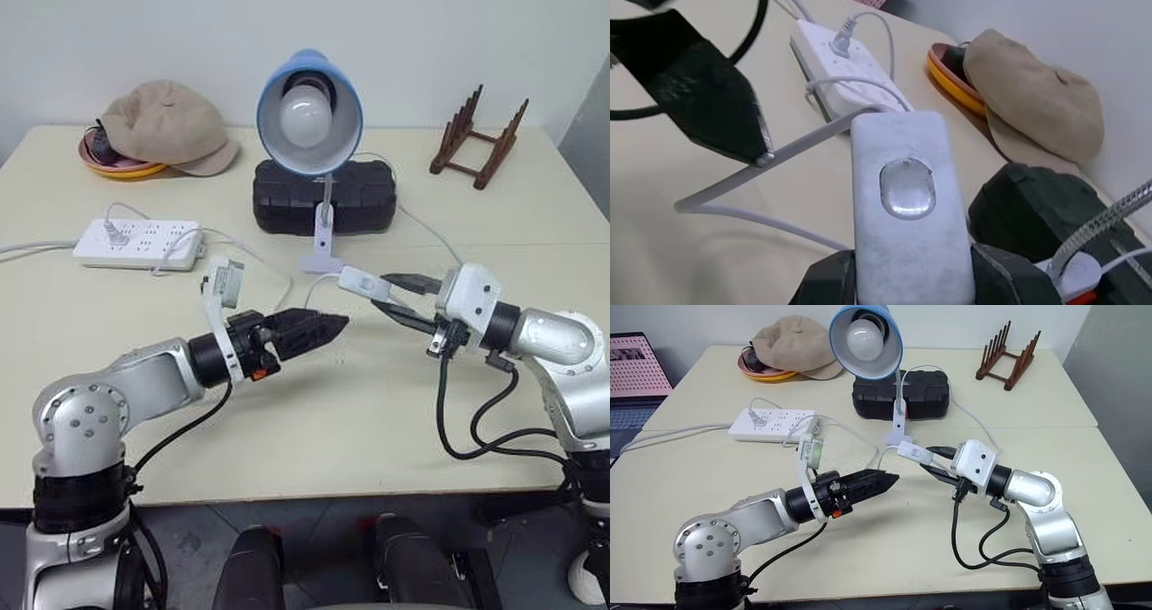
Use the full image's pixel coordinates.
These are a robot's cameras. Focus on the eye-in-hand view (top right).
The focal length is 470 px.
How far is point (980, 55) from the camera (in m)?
0.602
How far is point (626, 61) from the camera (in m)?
0.153
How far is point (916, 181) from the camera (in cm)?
10.5
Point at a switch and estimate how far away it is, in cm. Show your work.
Location: (903, 215)
Endpoints: (880, 191), (935, 187)
Size in the image = sqrt((935 - 880)^2 + (191 - 187)^2) = 55 px
Real size: about 1.2 cm
Distance = focal length * real size / size in the image = 470 * 1.2 / 55 = 10.3 cm
